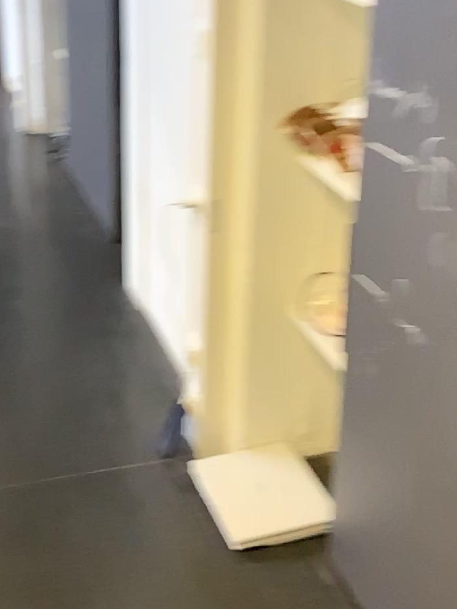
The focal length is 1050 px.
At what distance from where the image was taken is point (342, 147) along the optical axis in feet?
7.70

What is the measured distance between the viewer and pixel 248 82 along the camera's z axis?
2352 mm

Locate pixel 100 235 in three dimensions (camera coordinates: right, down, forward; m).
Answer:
(-0.51, -0.28, 4.18)

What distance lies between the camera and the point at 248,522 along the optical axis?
251cm

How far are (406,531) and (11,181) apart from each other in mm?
3193

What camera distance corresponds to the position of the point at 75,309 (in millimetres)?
3587

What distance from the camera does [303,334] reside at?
263 centimetres

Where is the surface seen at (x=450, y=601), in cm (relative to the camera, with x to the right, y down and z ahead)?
(38, 50, 184)

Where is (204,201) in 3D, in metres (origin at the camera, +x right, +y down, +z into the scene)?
(-0.06, -0.25, 2.54)

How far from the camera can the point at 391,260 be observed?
1.97m

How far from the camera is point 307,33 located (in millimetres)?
2322

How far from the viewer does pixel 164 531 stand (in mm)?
2522

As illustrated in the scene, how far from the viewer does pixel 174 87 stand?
9.61 ft
